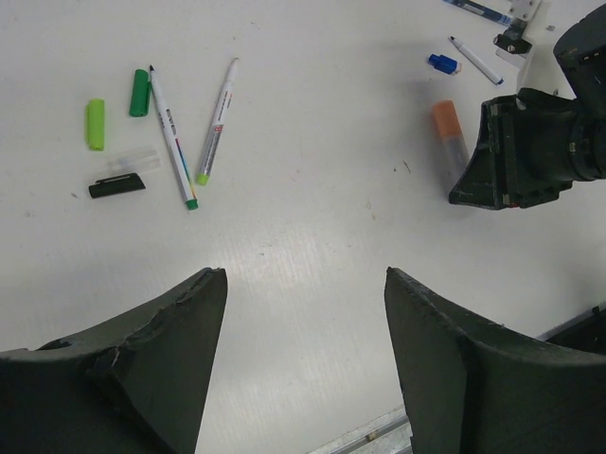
Judging by the picture, is the gripper right of the orange cap seen at (x=445, y=113) or left of it? Answer: Left
Hey, is the dark green cap seen at (x=142, y=87) at most 30 in away from the gripper's fingertips if you measure in a straight line? Answer: Yes
Someone wants to drag the orange cap seen at (x=445, y=113) to the lime green cap seen at (x=96, y=109). Do they drag it right or left in the picture? Answer: Left
To end up at the dark green cap seen at (x=142, y=87), should the white-barrelled pen seen at (x=464, y=49) be nudged left or right? Answer: Left
Depth from the camera, the white-barrelled pen seen at (x=464, y=49) as reference: is the lime green cap seen at (x=96, y=109) farther or closer? Answer: Closer
